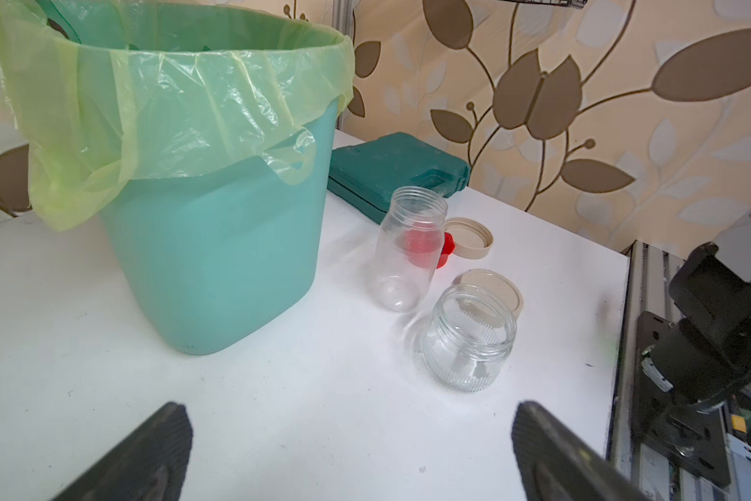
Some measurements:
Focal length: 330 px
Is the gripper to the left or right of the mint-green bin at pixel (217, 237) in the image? right
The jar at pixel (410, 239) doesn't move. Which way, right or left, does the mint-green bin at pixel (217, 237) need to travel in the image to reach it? right
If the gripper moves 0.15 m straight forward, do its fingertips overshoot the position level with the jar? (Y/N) N.
